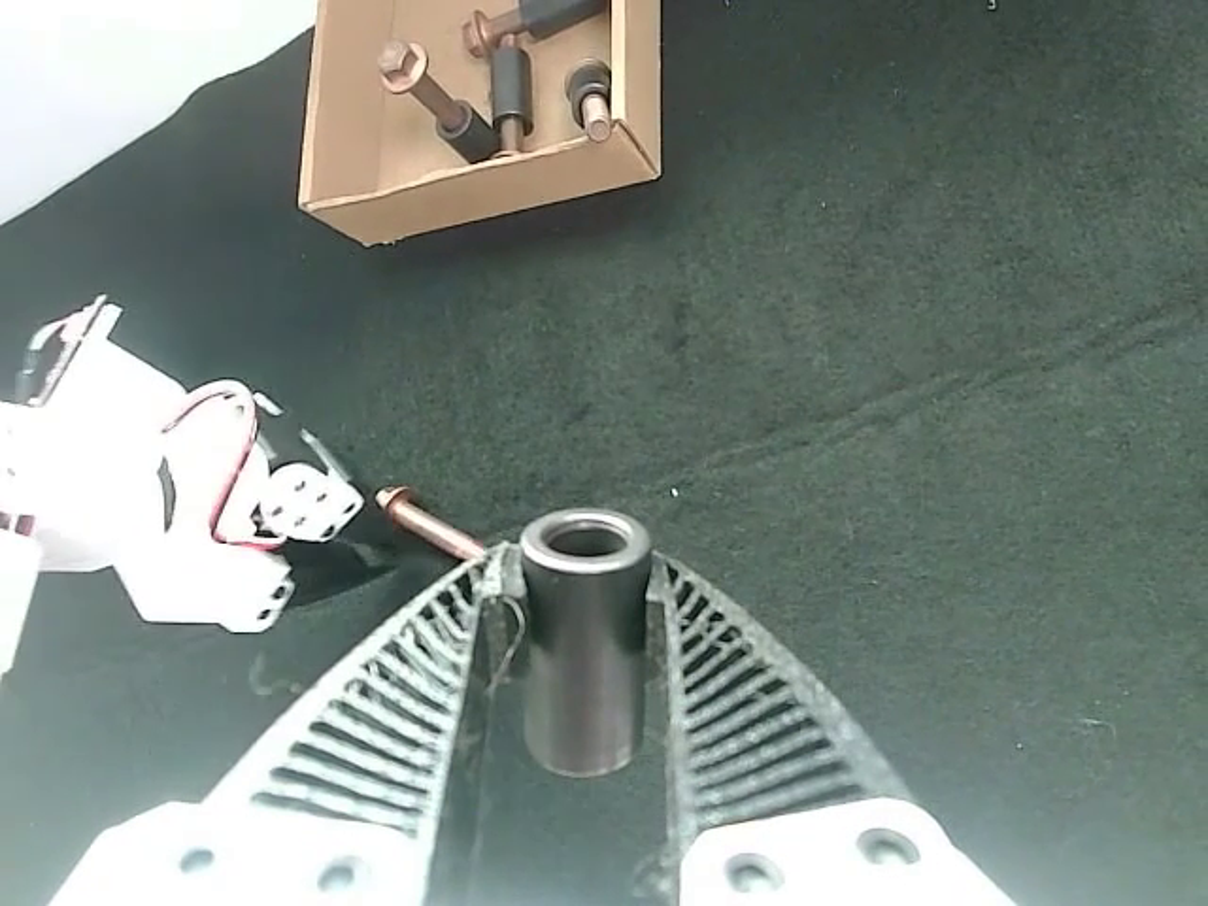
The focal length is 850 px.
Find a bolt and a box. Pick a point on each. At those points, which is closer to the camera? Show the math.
Bolt: at (401, 61), depth ~ 30.6 cm
Box: at (353, 133), depth ~ 39.6 cm
Depths: 30.6 < 39.6
Answer: bolt
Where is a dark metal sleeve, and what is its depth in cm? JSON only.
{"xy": [601, 721], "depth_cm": 13.3}
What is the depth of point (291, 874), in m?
0.072
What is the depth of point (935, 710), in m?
0.258
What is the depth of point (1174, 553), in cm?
24.1
